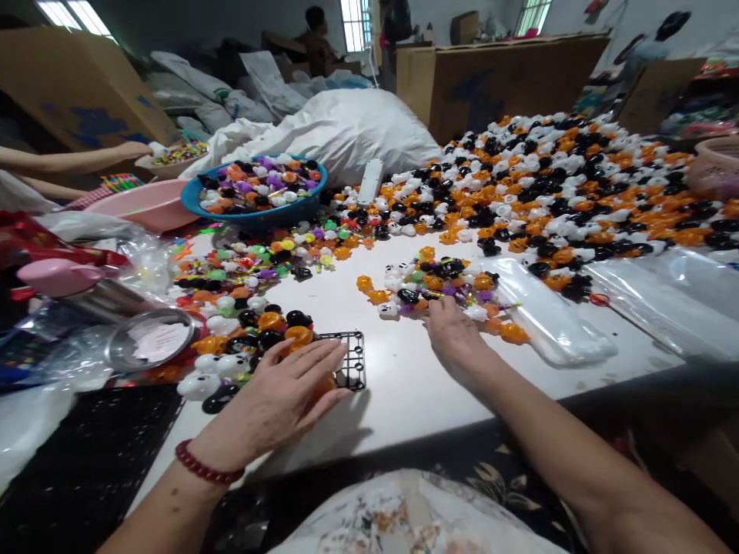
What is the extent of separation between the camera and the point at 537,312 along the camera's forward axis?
17.24 inches

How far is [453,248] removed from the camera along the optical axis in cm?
64.0

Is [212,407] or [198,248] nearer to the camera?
[212,407]

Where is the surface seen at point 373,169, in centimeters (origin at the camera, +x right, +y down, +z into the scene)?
(1.5, -44.2, 75.8)

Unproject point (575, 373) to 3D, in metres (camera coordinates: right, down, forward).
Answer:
(0.324, 0.202, 0.369)

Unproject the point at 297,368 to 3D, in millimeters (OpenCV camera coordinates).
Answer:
(-78, 132, 270)

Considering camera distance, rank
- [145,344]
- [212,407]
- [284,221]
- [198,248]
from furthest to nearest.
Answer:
[198,248] → [284,221] → [145,344] → [212,407]

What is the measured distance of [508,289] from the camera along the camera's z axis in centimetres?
48.7

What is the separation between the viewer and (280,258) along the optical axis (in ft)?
1.993

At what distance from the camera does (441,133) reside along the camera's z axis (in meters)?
0.975

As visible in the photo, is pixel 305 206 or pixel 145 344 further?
pixel 305 206

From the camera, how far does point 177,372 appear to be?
416 mm

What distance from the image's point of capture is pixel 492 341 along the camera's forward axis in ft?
1.412

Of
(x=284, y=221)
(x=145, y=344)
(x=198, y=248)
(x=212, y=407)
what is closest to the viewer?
(x=212, y=407)

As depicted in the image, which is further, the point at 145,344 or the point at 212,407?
the point at 145,344

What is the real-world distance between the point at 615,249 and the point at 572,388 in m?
0.425

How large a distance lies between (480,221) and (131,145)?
1354 millimetres

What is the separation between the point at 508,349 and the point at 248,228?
72.7 cm

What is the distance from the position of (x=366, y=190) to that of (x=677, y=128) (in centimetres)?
352.6

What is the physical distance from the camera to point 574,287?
0.467 metres

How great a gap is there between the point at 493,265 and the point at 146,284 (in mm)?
796

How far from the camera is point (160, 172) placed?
1.104 m

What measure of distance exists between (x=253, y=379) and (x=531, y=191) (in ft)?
2.798
